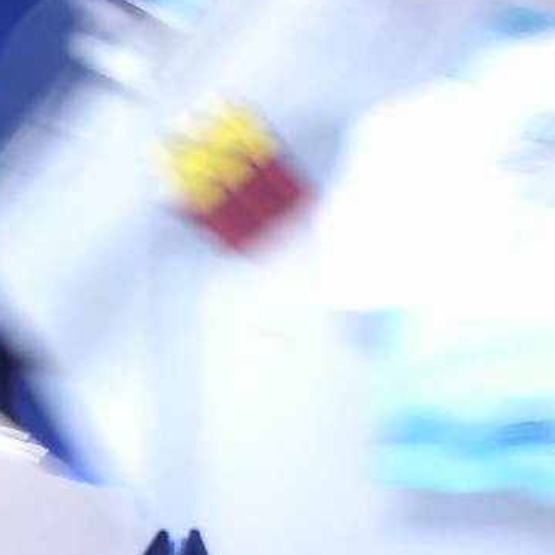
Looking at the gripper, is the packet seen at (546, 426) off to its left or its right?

right

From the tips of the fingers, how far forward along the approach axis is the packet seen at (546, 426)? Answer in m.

0.100m

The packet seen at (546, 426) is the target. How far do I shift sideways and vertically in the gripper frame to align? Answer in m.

right by 0.101m and down by 0.080m

